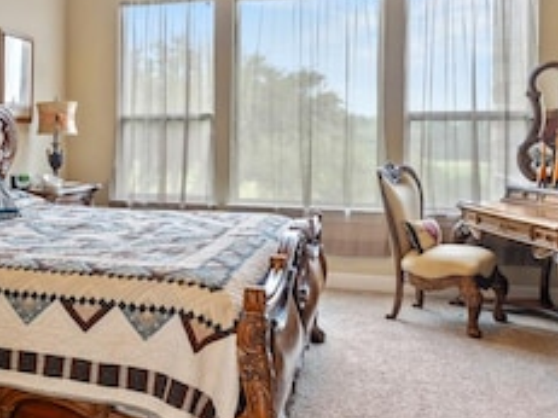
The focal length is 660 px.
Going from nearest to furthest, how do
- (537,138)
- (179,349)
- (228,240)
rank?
(179,349) < (228,240) < (537,138)

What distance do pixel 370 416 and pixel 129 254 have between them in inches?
54.1

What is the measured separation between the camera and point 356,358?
3972mm

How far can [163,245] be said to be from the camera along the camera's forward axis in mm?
2819

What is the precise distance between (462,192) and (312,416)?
2.79 m

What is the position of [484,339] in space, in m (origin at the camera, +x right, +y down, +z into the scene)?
(1.16, 0.74, 4.49)

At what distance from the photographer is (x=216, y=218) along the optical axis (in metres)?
3.66

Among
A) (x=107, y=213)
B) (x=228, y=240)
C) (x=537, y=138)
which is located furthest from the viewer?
(x=537, y=138)

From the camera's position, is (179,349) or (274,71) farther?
(274,71)

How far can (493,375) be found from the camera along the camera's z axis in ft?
12.7

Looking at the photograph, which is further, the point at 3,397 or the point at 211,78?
the point at 211,78

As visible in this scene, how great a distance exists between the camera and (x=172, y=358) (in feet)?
7.06

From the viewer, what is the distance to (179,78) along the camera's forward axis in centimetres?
562

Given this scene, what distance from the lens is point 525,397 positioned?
11.9 ft

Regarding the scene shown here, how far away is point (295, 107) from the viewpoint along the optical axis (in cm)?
553

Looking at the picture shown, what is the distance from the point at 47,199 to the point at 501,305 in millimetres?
3083

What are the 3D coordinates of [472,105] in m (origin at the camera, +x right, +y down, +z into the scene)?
(1.40, -0.83, 5.37)

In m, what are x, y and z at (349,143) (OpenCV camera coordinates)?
(0.51, -0.56, 5.52)

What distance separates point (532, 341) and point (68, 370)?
3159 mm

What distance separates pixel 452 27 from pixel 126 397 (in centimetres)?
414

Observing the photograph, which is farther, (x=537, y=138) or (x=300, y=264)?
(x=537, y=138)

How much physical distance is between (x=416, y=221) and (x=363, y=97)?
1.16 metres

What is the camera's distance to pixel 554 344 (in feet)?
14.8
